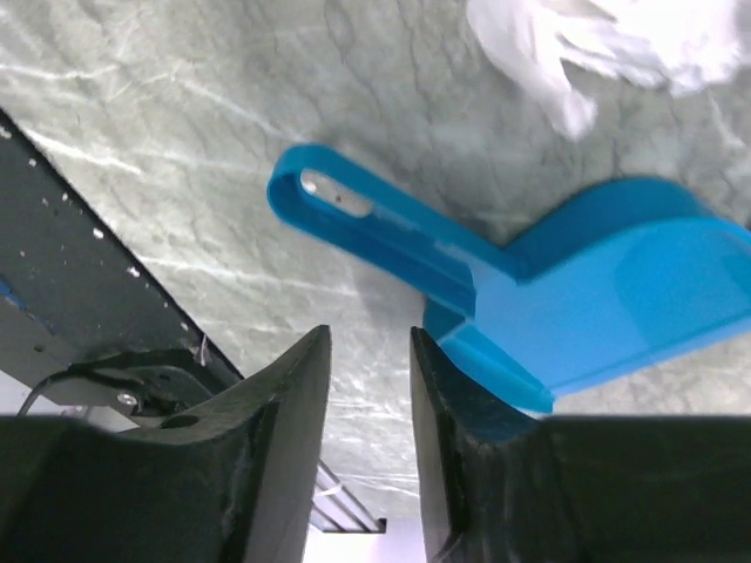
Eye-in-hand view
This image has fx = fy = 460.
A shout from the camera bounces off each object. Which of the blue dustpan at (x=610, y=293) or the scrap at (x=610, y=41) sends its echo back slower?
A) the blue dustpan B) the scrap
A
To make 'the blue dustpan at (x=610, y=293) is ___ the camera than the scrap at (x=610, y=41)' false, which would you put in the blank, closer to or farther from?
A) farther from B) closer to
B
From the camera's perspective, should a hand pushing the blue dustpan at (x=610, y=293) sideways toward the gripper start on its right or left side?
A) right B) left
A
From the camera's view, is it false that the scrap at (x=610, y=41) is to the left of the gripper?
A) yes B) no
A
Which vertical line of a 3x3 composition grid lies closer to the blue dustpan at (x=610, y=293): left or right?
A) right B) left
A
